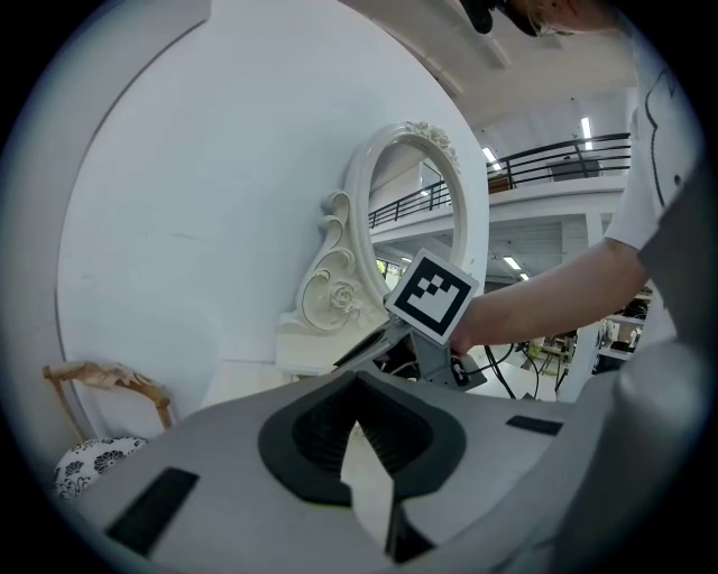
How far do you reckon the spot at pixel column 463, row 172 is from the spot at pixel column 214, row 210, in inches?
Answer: 36.6 inches
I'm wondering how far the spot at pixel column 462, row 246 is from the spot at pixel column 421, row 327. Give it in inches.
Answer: 24.3 inches
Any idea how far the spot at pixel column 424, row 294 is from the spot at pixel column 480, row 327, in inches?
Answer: 3.5 inches
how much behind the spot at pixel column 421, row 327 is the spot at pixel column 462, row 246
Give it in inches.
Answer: 18.2 inches
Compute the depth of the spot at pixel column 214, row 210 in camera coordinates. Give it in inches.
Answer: 10.7 inches
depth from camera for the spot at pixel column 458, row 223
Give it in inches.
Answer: 24.2 inches
